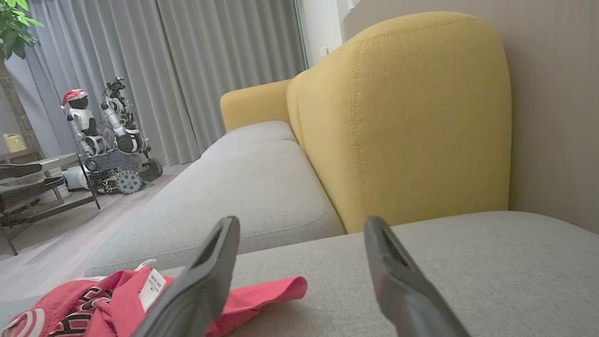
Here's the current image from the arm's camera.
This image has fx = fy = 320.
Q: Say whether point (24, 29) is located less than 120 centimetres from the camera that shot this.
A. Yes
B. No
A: B. No
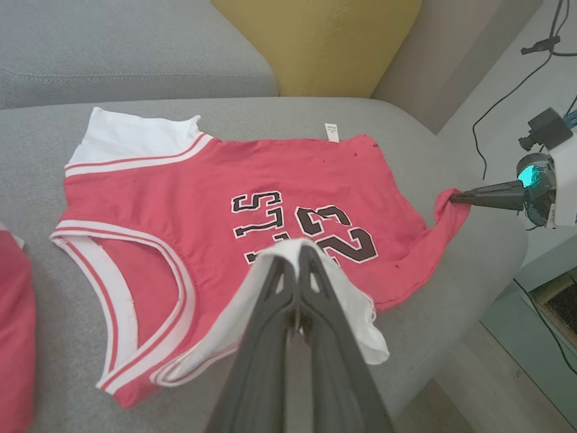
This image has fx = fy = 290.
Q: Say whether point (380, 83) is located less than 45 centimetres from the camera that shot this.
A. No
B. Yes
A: A. No
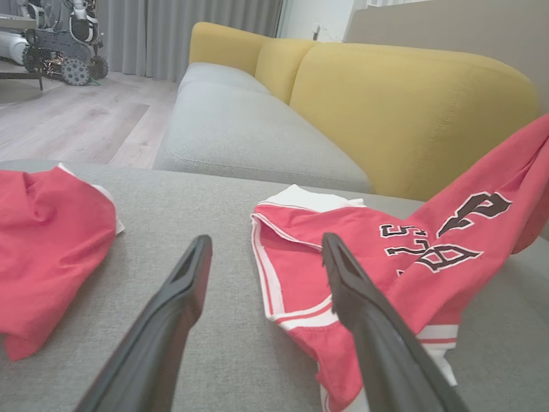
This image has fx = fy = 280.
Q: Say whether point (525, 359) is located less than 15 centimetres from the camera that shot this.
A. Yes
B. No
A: B. No
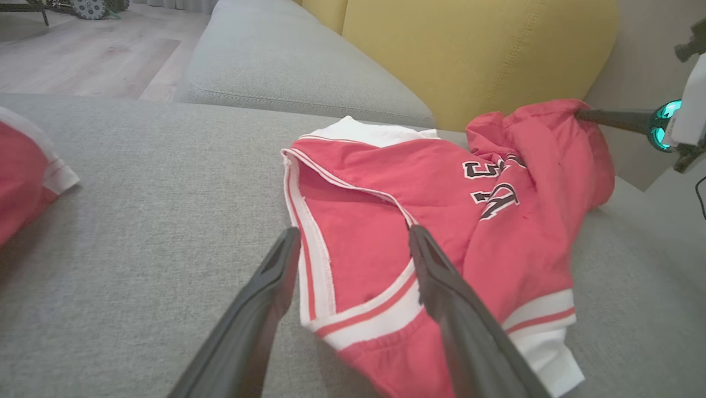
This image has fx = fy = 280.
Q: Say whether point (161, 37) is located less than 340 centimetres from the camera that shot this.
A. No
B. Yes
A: B. Yes
